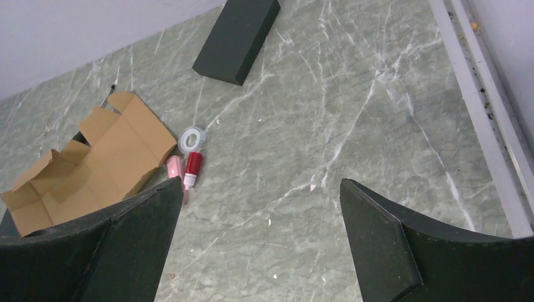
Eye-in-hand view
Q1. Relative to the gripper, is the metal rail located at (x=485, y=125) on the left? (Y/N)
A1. N

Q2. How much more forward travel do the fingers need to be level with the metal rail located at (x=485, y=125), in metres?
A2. 0.138

